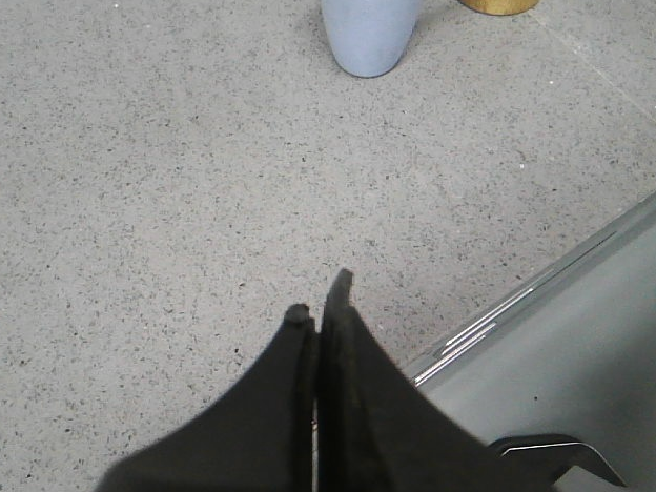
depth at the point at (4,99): 15.8 inches
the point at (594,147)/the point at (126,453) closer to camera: The point at (126,453)
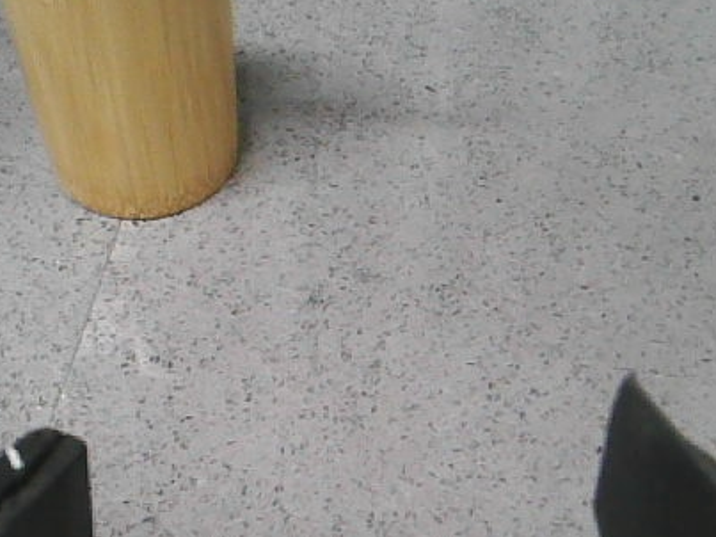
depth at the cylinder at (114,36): 11.2 inches
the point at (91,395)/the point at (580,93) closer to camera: The point at (91,395)
